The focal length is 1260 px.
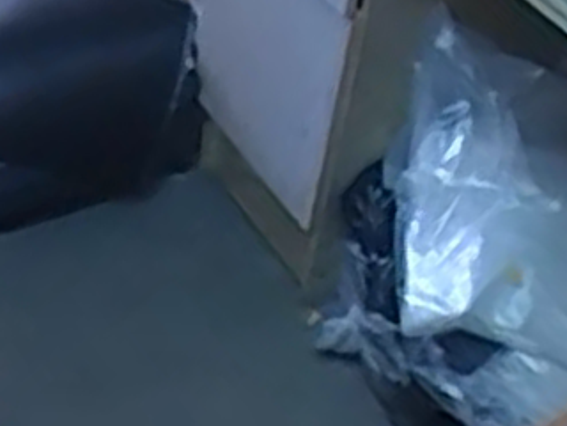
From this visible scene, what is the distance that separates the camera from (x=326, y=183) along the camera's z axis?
1616 mm

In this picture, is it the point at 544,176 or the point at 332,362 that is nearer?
the point at 544,176

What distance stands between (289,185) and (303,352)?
232mm

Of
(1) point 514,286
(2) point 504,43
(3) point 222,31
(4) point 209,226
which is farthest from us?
(4) point 209,226

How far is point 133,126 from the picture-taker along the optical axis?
1.88 m

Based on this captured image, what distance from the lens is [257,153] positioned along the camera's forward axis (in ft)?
5.62

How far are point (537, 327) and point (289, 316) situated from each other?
499 mm

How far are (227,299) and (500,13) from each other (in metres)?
0.57

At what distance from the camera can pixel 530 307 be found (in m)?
1.34

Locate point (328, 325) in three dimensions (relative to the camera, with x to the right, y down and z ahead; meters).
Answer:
(0.059, 0.149, 1.703)

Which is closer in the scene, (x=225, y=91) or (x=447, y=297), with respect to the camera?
(x=447, y=297)

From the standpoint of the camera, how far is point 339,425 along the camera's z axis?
1645 mm

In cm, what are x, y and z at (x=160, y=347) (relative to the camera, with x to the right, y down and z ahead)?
(-17.2, 18.6, 176.6)

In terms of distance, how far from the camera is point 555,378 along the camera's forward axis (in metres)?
1.34

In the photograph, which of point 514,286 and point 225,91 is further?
point 225,91

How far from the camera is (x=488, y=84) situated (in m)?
1.43

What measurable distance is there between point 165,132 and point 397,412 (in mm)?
532

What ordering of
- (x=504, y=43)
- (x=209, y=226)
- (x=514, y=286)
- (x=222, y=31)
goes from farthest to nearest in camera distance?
(x=209, y=226) > (x=222, y=31) > (x=504, y=43) > (x=514, y=286)

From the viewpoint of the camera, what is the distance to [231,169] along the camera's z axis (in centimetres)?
183.9

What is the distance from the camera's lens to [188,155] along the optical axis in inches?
74.22

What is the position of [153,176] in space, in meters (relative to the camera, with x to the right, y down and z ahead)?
(-0.195, -0.054, 1.876)

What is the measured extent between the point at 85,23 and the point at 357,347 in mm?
693

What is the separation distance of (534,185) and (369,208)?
0.871ft
